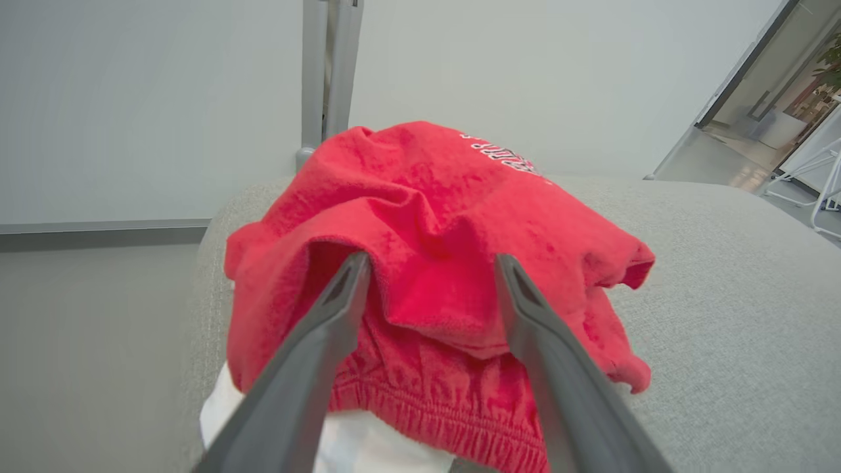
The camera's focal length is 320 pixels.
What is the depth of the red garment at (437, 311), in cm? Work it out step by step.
Real size ≈ 13.9 cm
Edges: (401, 432), (489, 144)
Size in pixels = √((489 − 401)² + (432 − 144)²) = 301 px
Depth = focal length × real size ÷ size in pixels = 320 × 13.9 ÷ 301 = 14.8 cm
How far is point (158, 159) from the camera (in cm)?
51.3
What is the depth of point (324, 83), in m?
0.530
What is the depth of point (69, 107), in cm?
42.3
